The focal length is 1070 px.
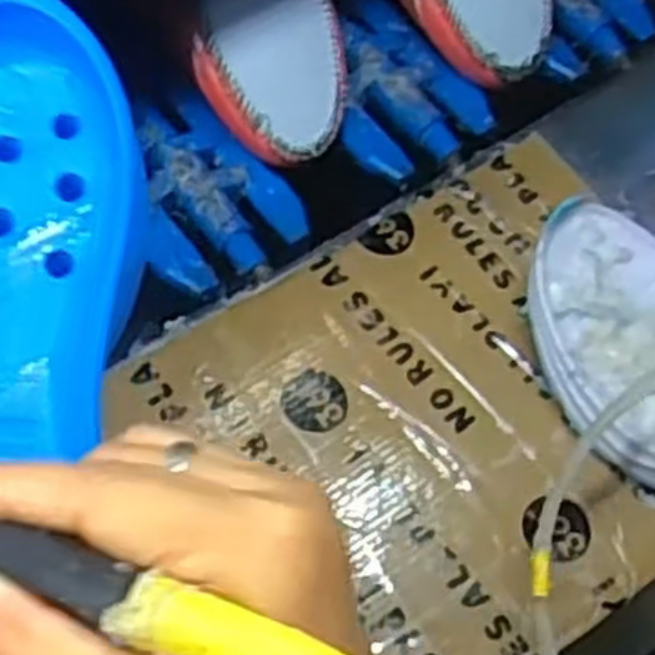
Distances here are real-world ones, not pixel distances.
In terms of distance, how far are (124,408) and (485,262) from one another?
0.691 feet

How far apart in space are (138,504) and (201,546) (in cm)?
1.6

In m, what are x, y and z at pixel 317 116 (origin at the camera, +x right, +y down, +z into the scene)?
(-0.007, -0.123, 0.650)

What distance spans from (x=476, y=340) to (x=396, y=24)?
10.03 inches

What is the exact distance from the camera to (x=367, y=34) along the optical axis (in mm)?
709

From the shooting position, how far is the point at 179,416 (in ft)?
1.73

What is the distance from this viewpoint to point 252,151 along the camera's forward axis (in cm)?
63.9

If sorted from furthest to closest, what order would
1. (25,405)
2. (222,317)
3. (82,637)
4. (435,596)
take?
(222,317), (435,596), (25,405), (82,637)

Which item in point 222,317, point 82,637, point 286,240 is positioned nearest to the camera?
point 82,637

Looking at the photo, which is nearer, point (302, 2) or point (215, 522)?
point (215, 522)

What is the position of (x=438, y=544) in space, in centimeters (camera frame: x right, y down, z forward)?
(5.4, 10.6, 51.4)

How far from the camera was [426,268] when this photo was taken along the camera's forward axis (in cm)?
58.0

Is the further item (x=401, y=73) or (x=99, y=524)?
(x=401, y=73)

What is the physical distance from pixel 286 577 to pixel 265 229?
1.470 feet

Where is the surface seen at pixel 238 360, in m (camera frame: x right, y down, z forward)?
(-0.045, 0.017, 0.544)

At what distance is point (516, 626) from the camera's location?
49.5 centimetres

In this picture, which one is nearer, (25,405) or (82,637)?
(82,637)

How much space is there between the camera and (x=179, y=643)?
194mm

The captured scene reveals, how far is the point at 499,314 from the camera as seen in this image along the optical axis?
0.58m

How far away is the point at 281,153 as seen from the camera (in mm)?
642

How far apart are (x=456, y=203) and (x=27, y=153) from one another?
1.034ft

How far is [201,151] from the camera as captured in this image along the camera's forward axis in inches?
25.61

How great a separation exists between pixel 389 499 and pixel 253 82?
0.26m
